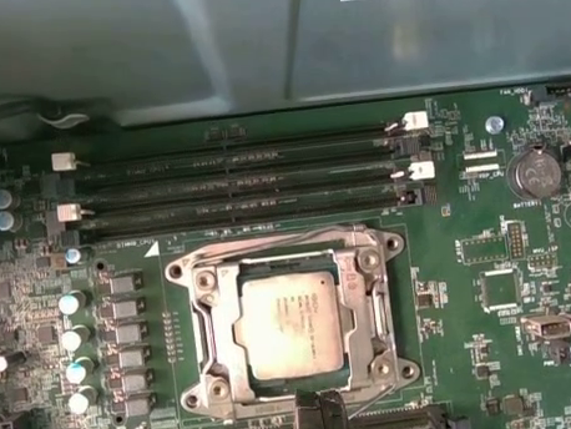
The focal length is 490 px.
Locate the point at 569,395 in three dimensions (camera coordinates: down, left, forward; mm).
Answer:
(81, -126, 216)

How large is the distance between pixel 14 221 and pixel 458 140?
19.4 cm

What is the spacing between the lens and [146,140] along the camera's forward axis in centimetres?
21.4

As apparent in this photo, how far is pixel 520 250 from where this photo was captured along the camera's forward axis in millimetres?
217

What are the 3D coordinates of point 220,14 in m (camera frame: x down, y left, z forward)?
(-0.048, 0.016, 0.118)

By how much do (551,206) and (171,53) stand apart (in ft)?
0.572

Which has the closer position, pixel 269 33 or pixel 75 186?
pixel 269 33

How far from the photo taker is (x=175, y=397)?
0.695ft

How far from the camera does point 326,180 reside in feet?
0.693

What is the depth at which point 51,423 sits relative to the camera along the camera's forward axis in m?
0.211

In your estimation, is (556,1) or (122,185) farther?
(122,185)

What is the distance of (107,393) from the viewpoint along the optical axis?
0.211m

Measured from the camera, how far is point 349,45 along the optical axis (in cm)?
14.9

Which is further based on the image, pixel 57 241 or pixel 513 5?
pixel 57 241

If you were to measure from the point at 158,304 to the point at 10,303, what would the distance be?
0.209 ft

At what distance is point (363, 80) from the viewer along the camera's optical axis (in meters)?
0.192

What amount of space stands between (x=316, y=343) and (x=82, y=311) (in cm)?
10.1
